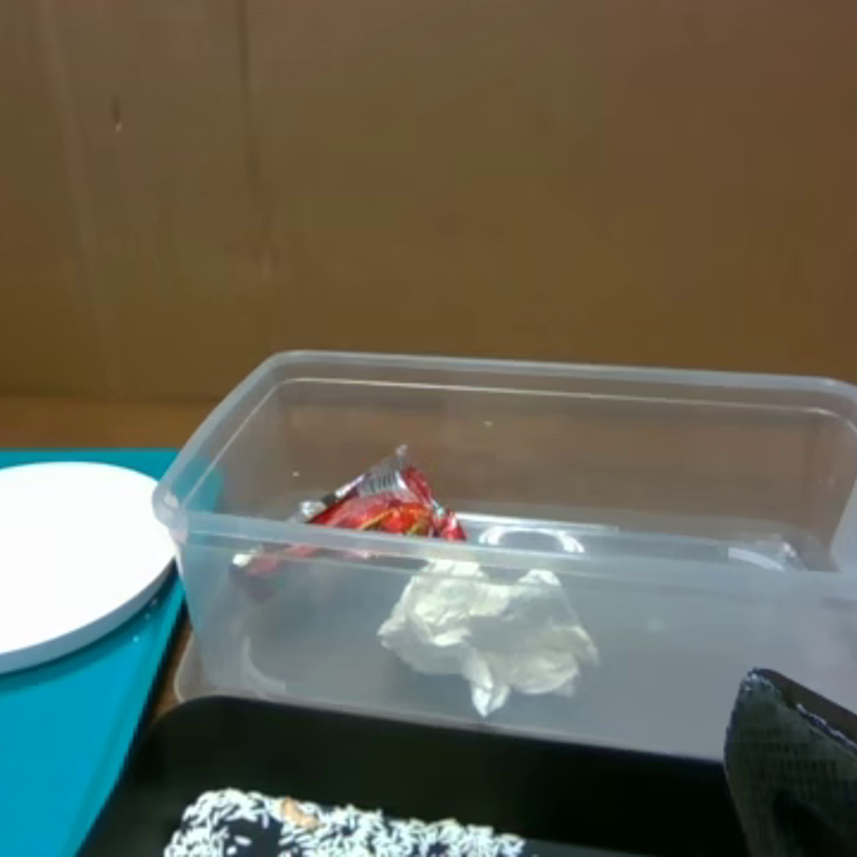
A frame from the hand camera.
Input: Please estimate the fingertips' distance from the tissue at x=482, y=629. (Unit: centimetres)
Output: 21.2 cm
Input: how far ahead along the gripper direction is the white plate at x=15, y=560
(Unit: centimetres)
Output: 28.9 cm
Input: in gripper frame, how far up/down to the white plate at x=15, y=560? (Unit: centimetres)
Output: 17.8 cm down
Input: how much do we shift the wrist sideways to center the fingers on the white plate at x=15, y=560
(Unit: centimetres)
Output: 19.3 cm left
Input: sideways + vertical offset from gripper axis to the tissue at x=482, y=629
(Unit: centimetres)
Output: 4.8 cm right, 12.3 cm down
